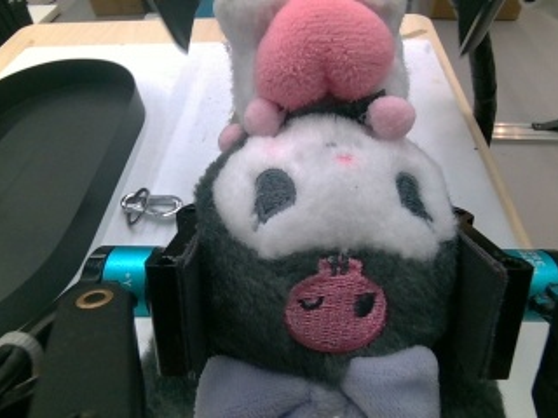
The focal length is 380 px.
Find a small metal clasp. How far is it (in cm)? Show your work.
Pixel: (140, 202)
Edge pixels: (123, 208), (176, 198)
Size in the image = √((176 - 123)² + (208 - 198)²) = 54 px
Physical size ≈ 4.0 cm
Depth = focal length · physical size / size in the image = 380 · 4.0 / 54 = 28.1 cm
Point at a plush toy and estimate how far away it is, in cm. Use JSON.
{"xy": [326, 223], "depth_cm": 6.2}
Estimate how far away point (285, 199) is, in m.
0.06
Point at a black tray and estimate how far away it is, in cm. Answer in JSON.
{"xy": [37, 141], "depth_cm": 35.0}
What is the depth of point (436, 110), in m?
0.36
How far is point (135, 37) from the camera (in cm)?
47.6
